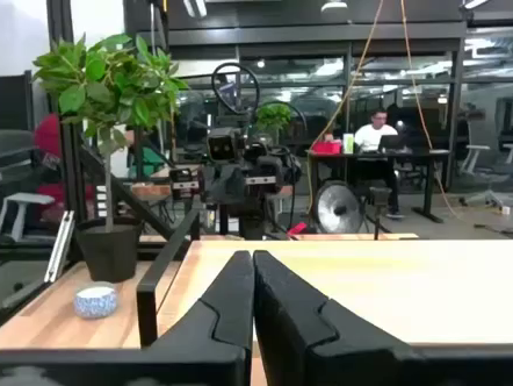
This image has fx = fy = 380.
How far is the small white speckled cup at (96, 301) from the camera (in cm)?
52.5
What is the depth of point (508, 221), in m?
4.007
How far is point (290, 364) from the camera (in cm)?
7.3
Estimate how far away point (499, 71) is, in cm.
432.4
